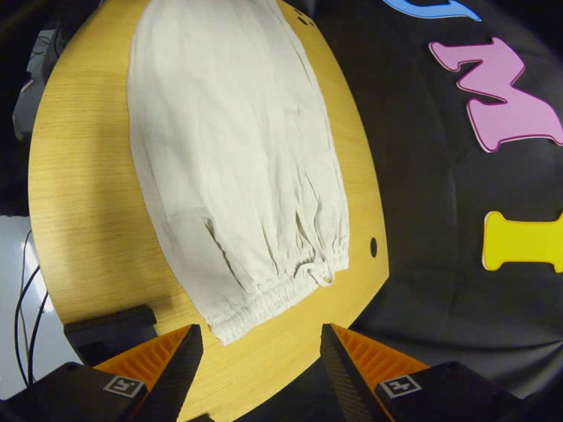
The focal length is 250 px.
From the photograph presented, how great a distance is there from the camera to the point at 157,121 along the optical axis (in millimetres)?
180

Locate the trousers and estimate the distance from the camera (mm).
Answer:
(230, 134), 247 mm

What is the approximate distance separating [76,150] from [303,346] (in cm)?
38.0

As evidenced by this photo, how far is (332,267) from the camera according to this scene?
35.9cm

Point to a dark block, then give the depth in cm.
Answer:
(109, 330), 11.6 cm

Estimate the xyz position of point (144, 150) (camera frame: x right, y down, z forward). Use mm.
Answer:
(-114, -60, 173)

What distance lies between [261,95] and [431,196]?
0.551 metres

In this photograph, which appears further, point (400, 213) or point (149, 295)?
point (400, 213)

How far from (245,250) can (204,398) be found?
189 millimetres

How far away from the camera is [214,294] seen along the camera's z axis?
20.3 cm

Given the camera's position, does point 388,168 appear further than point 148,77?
Yes

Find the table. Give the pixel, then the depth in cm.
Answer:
(81, 173), 13.2 cm

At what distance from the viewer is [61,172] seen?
0.388ft

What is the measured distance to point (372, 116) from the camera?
2.186ft

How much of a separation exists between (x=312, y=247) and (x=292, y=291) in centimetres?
7.6

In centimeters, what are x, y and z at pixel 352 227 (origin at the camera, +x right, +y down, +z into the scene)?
(15.2, 3.8, 49.6)

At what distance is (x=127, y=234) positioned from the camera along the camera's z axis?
157 mm

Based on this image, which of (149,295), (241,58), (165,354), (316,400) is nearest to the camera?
(165,354)

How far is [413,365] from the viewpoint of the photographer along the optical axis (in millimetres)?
77

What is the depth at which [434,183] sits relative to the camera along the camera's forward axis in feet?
1.878
